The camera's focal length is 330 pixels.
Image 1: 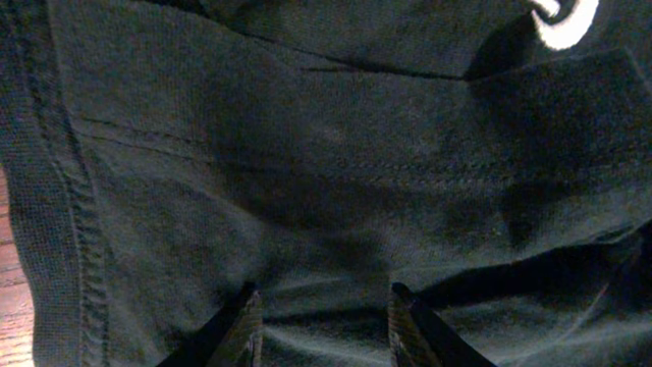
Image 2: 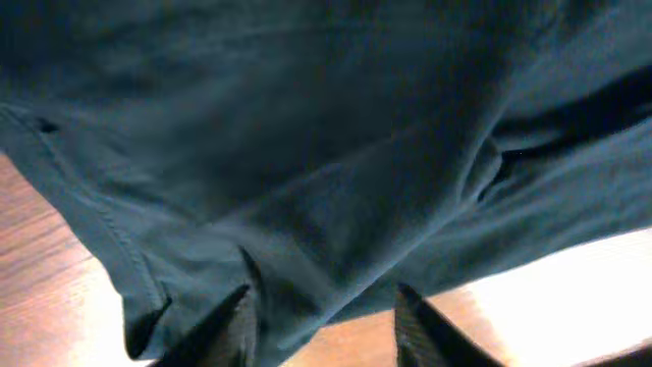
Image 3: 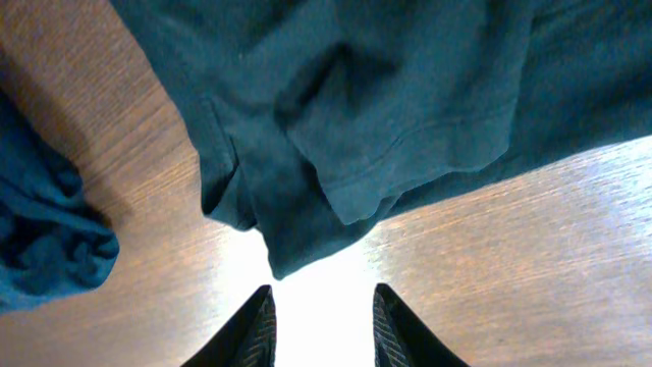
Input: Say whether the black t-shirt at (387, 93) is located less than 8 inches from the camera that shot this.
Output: Yep.
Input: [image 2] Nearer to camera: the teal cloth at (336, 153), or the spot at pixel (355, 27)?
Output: The spot at pixel (355, 27).
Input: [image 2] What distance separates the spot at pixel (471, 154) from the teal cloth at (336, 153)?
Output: ~2.3 inches.
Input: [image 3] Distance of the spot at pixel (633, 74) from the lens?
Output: ~4.9 inches.
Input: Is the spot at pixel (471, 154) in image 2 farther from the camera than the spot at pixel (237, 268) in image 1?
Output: Yep.
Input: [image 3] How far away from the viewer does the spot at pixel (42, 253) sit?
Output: ~7.7 inches.
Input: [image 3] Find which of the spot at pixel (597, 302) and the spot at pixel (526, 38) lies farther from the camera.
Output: The spot at pixel (597, 302).
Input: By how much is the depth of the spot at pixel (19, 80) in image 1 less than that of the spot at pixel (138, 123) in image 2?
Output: 2.2 inches.
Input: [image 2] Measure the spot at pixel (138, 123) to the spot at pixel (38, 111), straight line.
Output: ~1.3 inches.
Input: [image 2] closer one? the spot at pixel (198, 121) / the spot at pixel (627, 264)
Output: The spot at pixel (198, 121).
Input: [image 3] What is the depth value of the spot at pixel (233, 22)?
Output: ~5.5 inches.
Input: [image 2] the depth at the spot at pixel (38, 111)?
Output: ~4.7 inches.
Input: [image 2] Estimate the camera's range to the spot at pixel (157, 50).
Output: ~4.6 inches.
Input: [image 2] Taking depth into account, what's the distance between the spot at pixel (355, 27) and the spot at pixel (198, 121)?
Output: ~2.8 inches.
